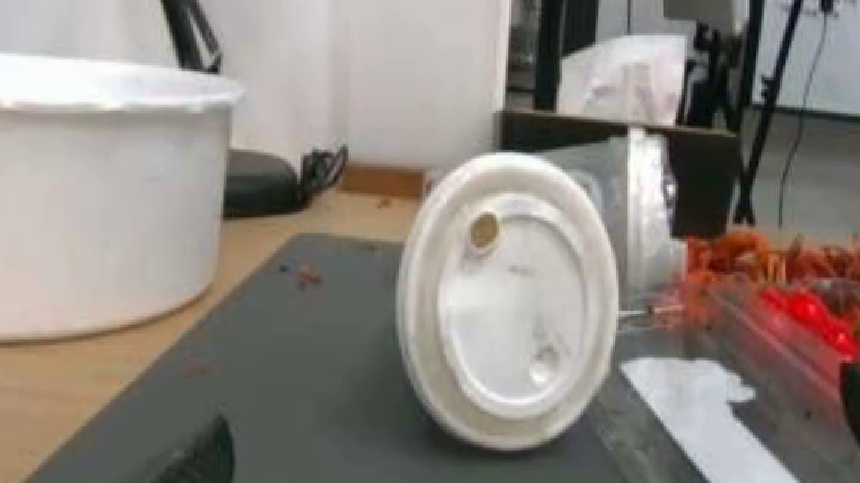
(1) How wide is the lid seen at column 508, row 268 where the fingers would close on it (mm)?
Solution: Approximately 87 mm.
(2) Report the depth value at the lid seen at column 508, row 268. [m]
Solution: The lid seen at column 508, row 268 sits about 0.282 m away.
